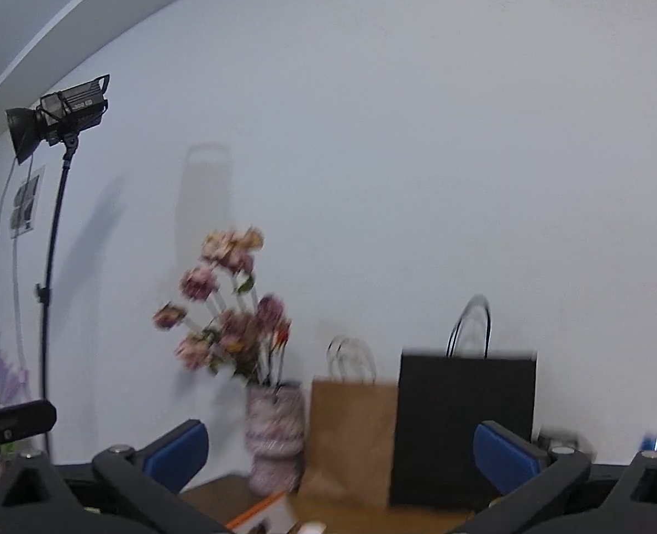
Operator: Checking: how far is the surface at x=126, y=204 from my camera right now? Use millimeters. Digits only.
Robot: 1323
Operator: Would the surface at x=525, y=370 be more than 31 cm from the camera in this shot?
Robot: Yes
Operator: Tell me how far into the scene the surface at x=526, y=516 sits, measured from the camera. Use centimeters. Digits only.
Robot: 5.7
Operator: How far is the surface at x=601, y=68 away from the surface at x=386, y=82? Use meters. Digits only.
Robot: 0.543
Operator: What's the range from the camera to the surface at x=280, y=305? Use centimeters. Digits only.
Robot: 77.0
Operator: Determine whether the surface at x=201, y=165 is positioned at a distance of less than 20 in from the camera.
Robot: No
